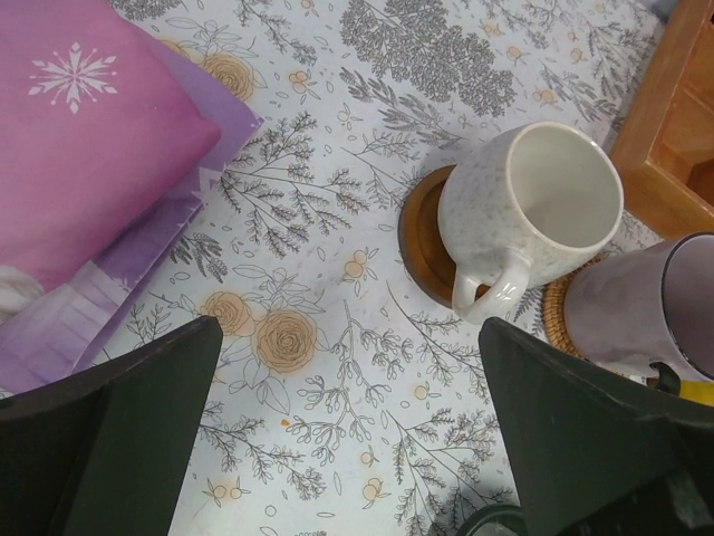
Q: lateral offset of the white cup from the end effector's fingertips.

Roughly 8 centimetres right.

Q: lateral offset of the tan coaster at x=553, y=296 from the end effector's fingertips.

Roughly 15 centimetres right.

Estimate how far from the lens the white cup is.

Roughly 23 centimetres from the viewpoint.

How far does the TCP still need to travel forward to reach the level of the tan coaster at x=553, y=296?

It's 11 centimetres.

